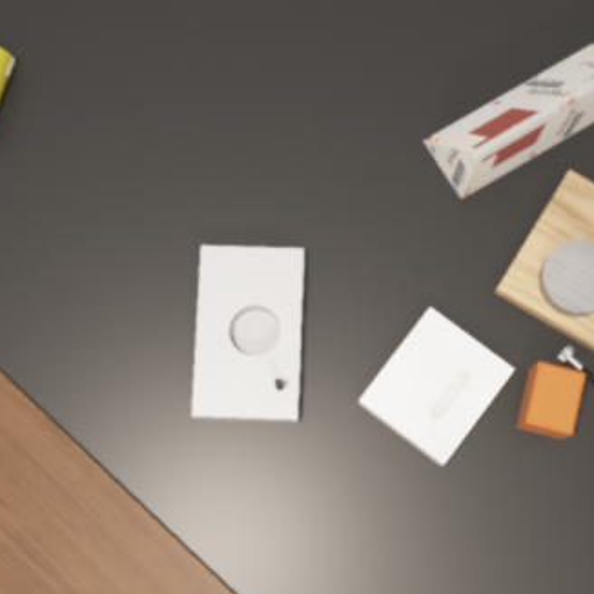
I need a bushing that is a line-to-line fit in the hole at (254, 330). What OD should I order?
2.9 centimetres
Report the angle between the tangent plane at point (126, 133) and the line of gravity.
90°
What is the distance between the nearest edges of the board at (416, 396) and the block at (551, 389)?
1.0 centimetres
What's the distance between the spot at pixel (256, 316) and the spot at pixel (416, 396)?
10.2 centimetres
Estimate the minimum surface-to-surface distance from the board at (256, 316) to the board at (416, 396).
3.4 centimetres
